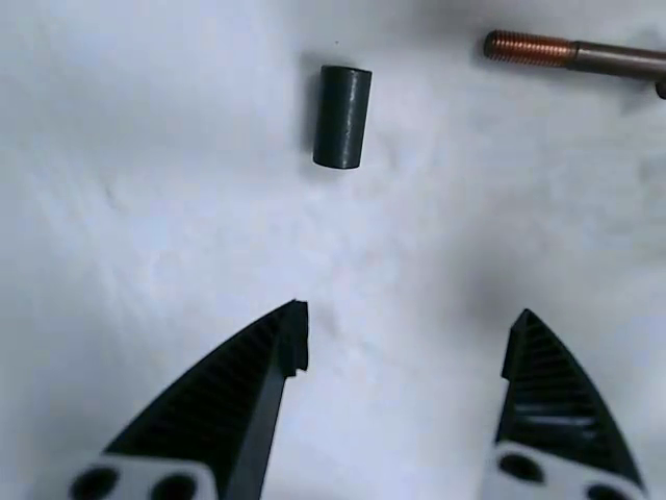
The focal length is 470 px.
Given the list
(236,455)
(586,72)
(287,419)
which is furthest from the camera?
(287,419)

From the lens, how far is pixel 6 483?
266 millimetres

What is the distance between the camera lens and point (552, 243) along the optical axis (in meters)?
0.200

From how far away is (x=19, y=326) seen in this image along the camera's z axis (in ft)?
0.742

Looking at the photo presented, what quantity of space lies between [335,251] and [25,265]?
0.461 ft

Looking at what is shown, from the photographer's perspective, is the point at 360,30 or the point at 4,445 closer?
the point at 360,30

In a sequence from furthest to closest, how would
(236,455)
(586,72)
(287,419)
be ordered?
(287,419), (586,72), (236,455)

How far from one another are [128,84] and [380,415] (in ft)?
0.615

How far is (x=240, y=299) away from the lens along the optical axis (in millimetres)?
216

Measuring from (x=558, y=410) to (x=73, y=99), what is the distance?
0.196 meters

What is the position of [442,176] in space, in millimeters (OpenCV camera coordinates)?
(45, -31, 192)

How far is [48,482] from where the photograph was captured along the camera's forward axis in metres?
0.069

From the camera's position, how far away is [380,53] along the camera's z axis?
177 mm

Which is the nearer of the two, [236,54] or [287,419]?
[236,54]

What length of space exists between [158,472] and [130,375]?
0.180 m

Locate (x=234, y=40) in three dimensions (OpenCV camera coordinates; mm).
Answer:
(-37, -80, 179)

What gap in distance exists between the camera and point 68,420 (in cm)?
24.7

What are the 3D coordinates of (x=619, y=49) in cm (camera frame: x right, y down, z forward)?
(9.8, -6.9, 16.2)

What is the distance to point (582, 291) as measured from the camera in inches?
8.18

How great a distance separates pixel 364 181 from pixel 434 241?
40 mm

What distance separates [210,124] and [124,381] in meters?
0.136

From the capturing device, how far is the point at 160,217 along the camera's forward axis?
20.2 cm
